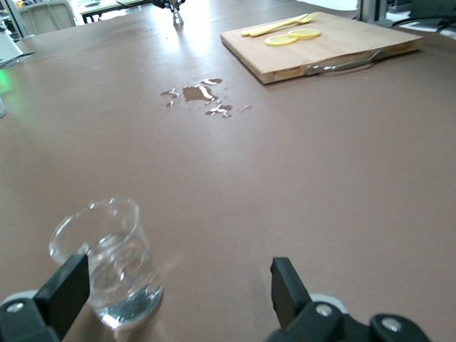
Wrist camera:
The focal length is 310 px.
Q: How far am I from the cup near (105, 232), measured at the fingertips? Give it in centimetres. Round it. Tell me briefly.
A: Around 9 cm to the cup near (105, 232).
